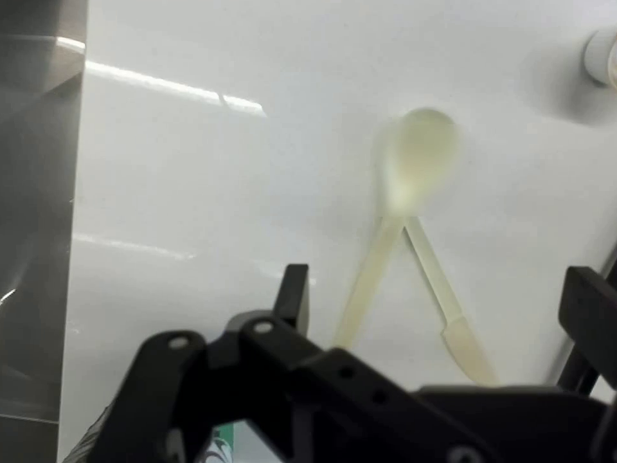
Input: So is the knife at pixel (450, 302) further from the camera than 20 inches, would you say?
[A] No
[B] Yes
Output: [A] No
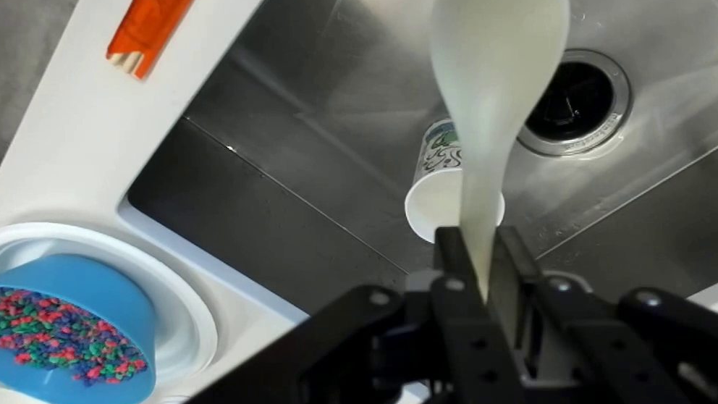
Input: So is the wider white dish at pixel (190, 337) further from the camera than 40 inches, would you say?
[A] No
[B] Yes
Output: [A] No
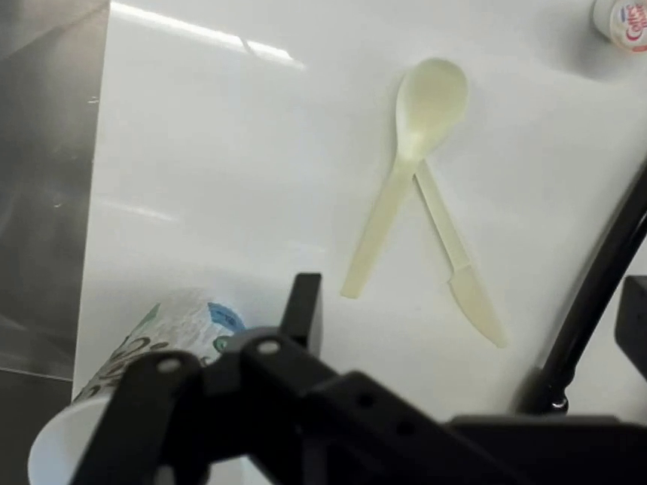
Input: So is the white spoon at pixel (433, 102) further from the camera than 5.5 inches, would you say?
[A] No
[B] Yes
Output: [B] Yes
